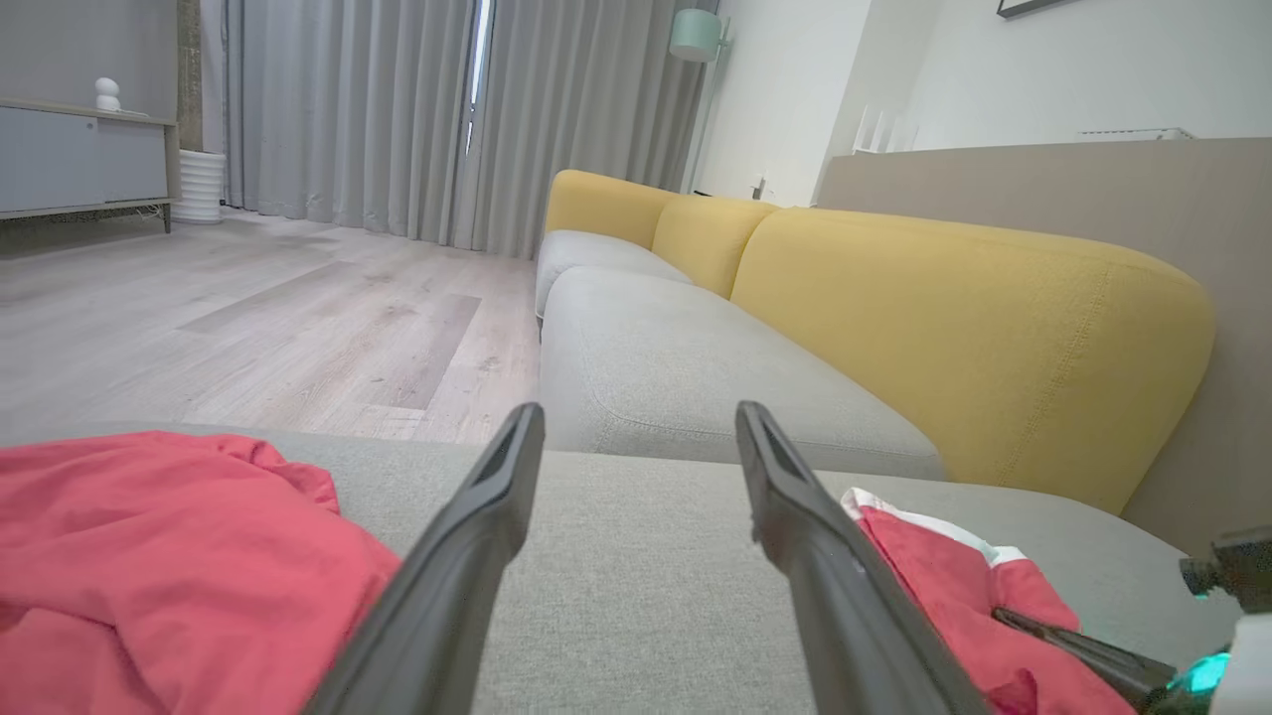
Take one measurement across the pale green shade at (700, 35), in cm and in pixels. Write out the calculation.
Actual size ~ 30.4 cm
Edges: (671, 32), (723, 39)
Apparent size = sqrt((723 - 671)**2 + (39 - 32)**2) = 52 px
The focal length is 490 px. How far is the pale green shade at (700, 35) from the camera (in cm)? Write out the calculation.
Distance = focal length * actual size / apparent size = 490 * 30.4 / 52 = 286.5 cm
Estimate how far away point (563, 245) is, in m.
2.054
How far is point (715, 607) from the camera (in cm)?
25.9
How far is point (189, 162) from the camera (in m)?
2.262
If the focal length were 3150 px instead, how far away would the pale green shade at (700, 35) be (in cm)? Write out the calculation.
Distance = focal length * actual size / apparent size = 3150 * 30.4 / 52 = 1841.5 cm
